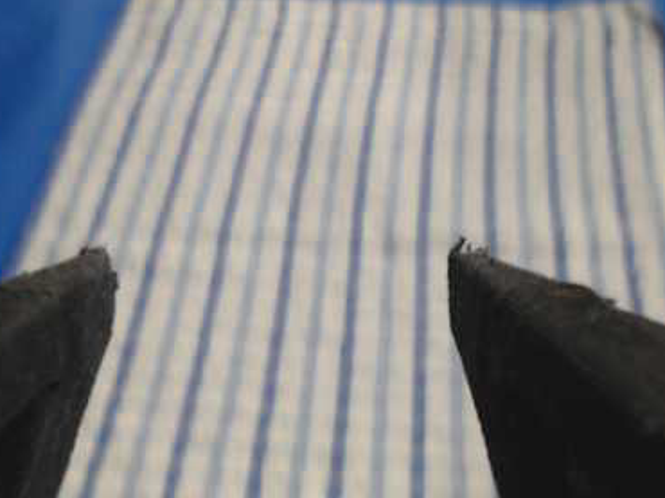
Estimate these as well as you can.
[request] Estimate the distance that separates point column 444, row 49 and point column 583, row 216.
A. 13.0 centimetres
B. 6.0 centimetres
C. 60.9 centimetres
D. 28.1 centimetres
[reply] A
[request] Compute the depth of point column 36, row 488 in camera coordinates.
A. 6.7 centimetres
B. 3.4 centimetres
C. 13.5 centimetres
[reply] C
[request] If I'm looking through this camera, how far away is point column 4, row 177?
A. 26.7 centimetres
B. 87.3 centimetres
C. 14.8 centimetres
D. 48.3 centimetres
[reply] D
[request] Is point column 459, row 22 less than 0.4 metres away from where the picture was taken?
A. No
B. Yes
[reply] A
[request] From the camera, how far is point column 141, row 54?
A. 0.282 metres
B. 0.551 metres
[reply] B
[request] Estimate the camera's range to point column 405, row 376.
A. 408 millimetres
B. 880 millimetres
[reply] A
